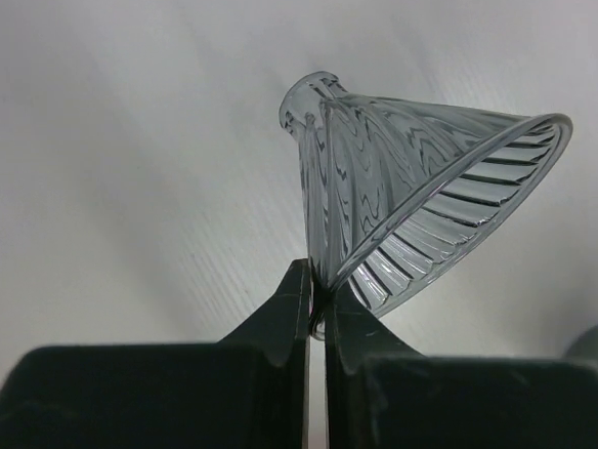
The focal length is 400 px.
| Euclidean the point at (406,246)–the dripper seen at (422,196) | 0.06 m |
| the point at (570,325) → the point at (91,107) length | 0.32 m |
| the dripper seen at (422,196) range from camera | 0.11 m |
| depth at the point at (94,266) | 0.24 m |
| the point at (461,23) camera range | 0.20 m |
| more distant: the point at (91,107) or the point at (406,246) | The point at (91,107) |
| the point at (570,325) depth estimate | 0.25 m |
